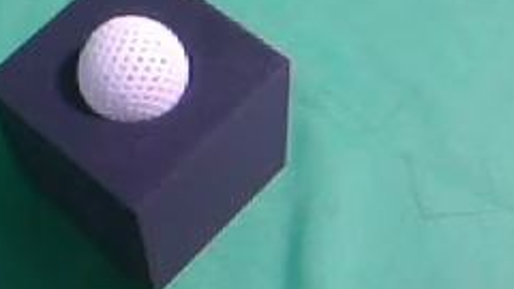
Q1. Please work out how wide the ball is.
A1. 40 mm

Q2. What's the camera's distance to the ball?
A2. 367 mm

